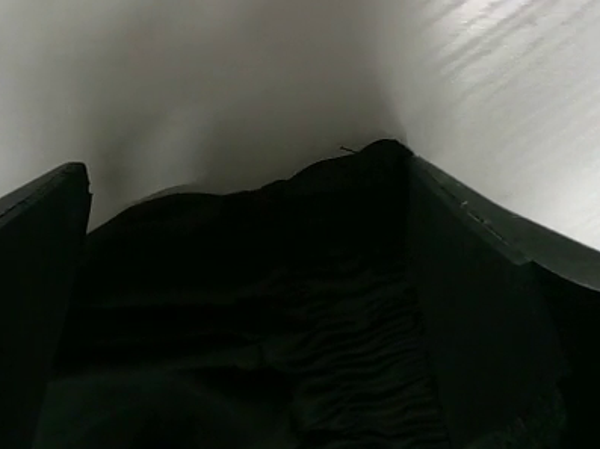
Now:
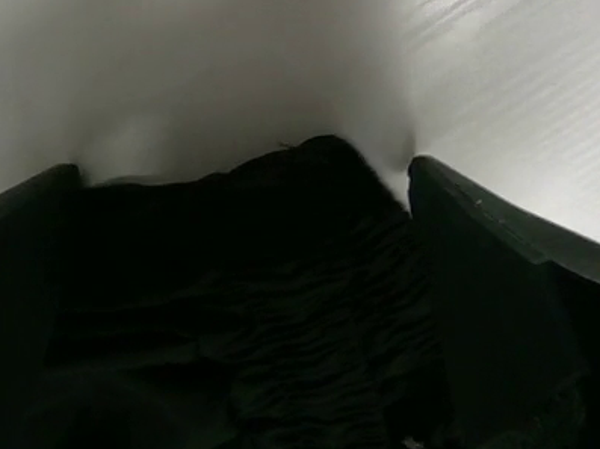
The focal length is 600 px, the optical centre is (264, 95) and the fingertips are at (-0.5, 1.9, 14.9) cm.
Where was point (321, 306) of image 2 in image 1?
[379, 315]
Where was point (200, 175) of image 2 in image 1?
[263, 183]
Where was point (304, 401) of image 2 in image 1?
[366, 413]
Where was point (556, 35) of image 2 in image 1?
out of view
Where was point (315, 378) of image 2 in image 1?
[373, 389]
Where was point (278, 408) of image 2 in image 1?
[340, 420]
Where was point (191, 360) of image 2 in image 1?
[255, 366]
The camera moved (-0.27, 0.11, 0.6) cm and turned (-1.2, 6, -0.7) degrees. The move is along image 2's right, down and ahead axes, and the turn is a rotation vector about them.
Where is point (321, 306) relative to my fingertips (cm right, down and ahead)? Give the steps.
Match in image 1: (379, 315)
Lens distortion: too large to triangulate
Estimated depth: about 16.1 cm
Right of the camera = (x - centre x) * depth / focal length = (321 - 264) * 16.1 / 600 = 1.5 cm
Down from the camera = (y - centre y) * depth / focal length = (306 - 95) * 16.1 / 600 = 5.7 cm
From the fingertips = (right, down, depth) - fingertips = (1.5, 5.7, 16.1) - (-0.5, 1.9, 14.9) = (2.0, 3.8, 1.2) cm
Is that point where the fingertips would close? no
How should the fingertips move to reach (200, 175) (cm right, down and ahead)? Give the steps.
Match in image 1: (263, 183)
Lens distortion: small
With the camera's turn undone = (263, 183) rotated by (1.2, -6, 0.7) degrees = (199, 170)
Shift in y = 170 - 175 = -5 px, too small to triangulate
Estimated depth: about 15.4 cm
Right of the camera = (x - centre x) * depth / focal length = (200 - 264) * 15.4 / 600 = -1.6 cm
Down from the camera = (y - centre y) * depth / focal length = (175 - 95) * 15.4 / 600 = 2.1 cm
From the fingertips = (right, down, depth) - fingertips = (-1.6, 2.1, 15.4) - (-0.5, 1.9, 14.9) = (-1.1, 0.2, 0.5) cm
Is that point where the fingertips would close? yes
